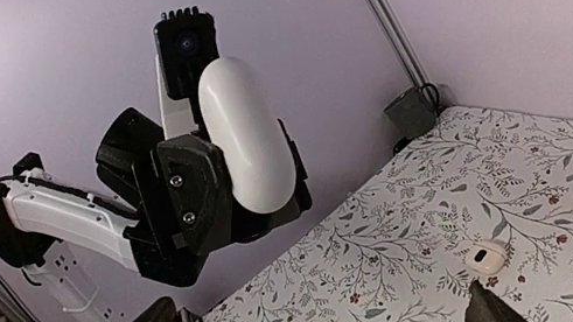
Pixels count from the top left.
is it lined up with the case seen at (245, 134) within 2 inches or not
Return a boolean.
true
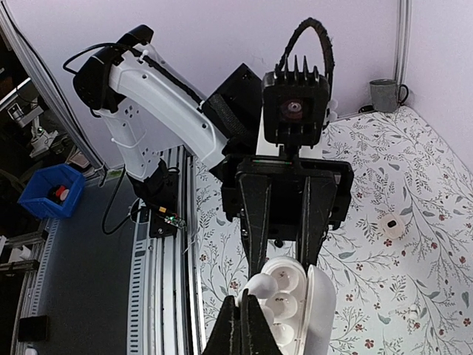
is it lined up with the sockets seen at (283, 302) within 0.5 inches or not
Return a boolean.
false
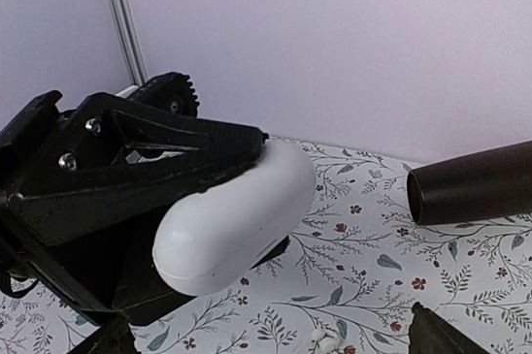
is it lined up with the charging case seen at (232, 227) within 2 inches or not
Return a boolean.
true
